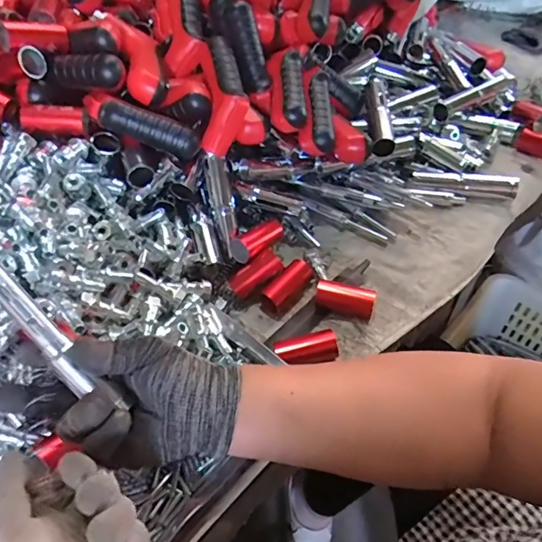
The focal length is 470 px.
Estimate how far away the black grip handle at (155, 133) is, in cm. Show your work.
Opposite edges: (99, 109), (199, 148)
Actual span ≈ 11.6 cm
Apparent span = √((199 − 99)² + (148 − 109)²) = 107 px
Distance = focal length × actual span / apparent span = 470 × 11.6 / 107 = 51.0 cm
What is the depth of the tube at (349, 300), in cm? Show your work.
Opposite edges: (315, 292), (373, 307)
Actual span ≈ 6.3 cm
Apparent span = √((373 − 315)² + (307 − 292)²) = 60 px
Distance = focal length × actual span / apparent span = 470 × 6.3 / 60 = 49.4 cm
